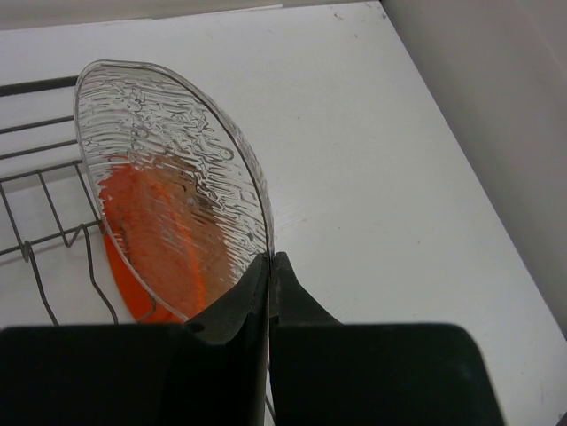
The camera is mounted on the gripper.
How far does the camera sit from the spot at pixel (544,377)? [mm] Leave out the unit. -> 495
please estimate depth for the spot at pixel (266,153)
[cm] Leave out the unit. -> 43
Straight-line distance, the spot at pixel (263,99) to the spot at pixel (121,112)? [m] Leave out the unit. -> 0.29
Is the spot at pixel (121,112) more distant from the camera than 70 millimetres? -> Yes
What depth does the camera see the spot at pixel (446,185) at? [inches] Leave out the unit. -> 21
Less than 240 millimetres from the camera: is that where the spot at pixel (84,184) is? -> No
